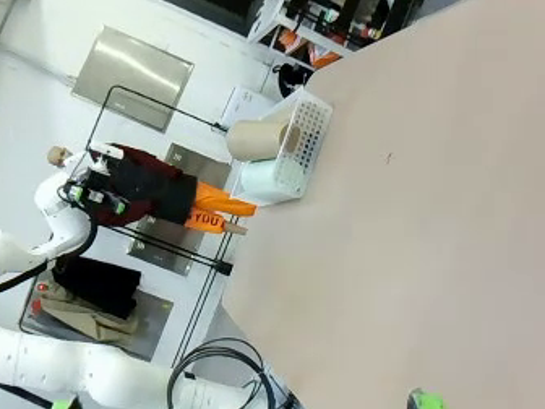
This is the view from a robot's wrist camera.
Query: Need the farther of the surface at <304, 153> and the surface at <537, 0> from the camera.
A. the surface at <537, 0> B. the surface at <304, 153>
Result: B
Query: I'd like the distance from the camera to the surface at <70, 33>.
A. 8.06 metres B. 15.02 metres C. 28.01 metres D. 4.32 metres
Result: D
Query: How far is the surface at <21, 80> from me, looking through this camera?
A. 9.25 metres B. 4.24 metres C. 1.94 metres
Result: B
